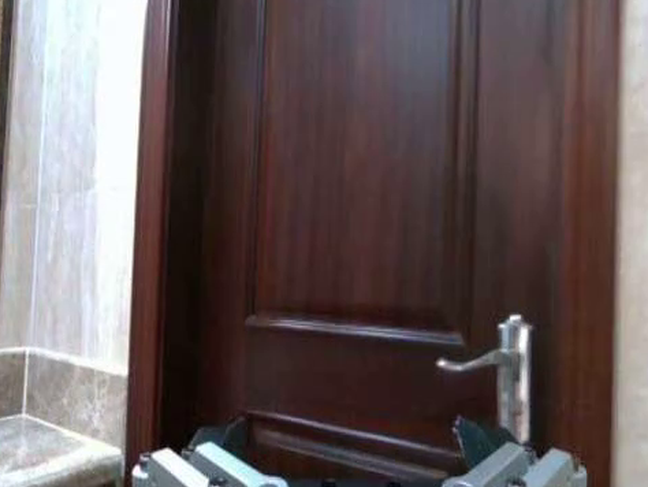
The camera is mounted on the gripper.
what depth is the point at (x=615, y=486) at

Maybe 20.3 inches.

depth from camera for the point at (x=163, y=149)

35.9 inches or so.

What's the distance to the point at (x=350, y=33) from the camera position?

Estimated at 34.2 inches.

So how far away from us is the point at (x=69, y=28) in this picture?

The camera is 44.8 inches from the point at (x=69, y=28).

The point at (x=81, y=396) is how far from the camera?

I'd say 38.2 inches.

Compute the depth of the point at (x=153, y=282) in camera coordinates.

It's 35.2 inches away.

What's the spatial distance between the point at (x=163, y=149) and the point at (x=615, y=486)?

Just about 33.7 inches.

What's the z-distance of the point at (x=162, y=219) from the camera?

35.6 inches.

